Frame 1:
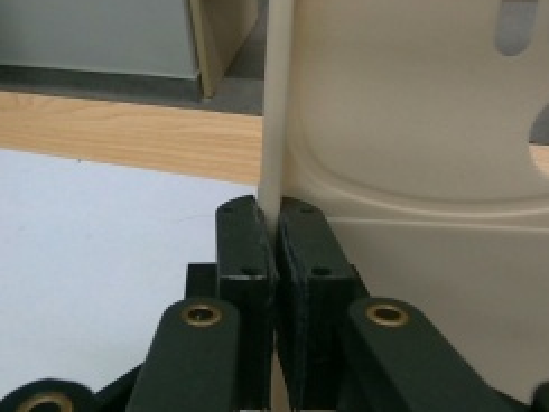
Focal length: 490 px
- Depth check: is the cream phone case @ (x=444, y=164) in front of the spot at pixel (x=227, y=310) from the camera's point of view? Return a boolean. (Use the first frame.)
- False
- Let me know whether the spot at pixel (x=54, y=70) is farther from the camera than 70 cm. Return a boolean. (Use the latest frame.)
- True
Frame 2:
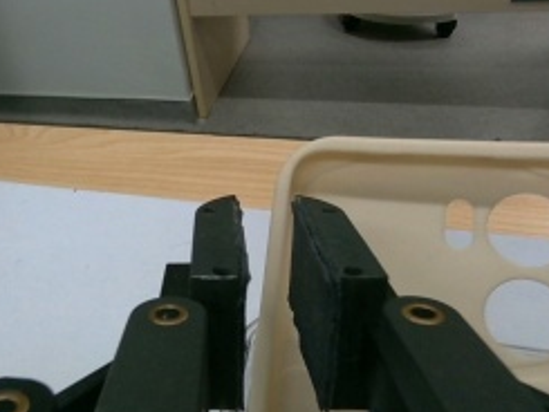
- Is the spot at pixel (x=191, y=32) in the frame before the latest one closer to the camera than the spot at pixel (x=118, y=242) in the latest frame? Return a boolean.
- False
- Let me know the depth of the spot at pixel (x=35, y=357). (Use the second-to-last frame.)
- 19.7 cm.
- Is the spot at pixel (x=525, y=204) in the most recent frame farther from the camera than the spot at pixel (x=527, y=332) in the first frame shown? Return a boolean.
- True
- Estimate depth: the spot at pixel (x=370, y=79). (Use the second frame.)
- 162.0 cm.
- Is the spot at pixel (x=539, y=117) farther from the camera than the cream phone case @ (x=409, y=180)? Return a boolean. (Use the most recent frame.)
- True
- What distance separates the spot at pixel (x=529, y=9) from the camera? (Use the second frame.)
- 114.1 cm.
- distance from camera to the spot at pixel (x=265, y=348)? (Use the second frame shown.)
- 11.3 cm.
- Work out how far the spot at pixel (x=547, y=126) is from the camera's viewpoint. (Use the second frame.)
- 137.0 cm.
